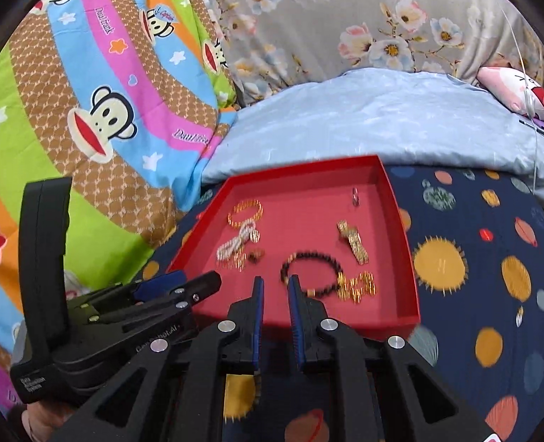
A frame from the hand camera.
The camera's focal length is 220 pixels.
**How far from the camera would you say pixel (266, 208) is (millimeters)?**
339mm

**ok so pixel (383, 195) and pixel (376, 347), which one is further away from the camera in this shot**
Pixel (383, 195)

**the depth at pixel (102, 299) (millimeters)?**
124mm

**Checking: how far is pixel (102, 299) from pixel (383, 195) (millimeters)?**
314mm

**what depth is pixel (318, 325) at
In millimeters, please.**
77mm

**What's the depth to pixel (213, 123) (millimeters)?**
611mm

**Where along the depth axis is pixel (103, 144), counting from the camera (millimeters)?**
378mm

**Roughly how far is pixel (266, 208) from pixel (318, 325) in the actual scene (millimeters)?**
270mm

